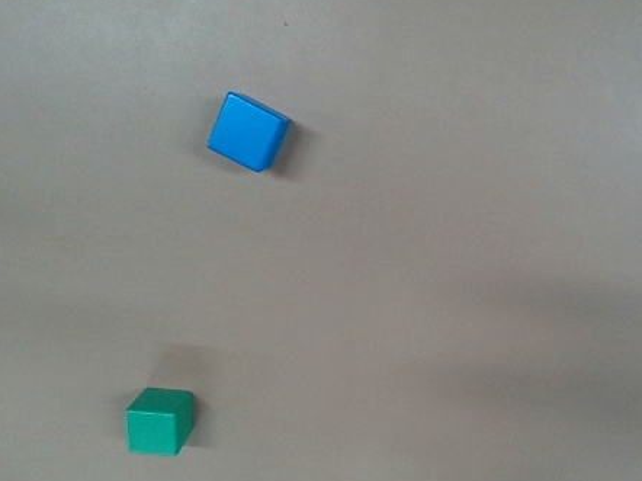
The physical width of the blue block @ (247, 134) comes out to five centimetres.
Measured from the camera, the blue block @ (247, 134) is forty-seven centimetres away.
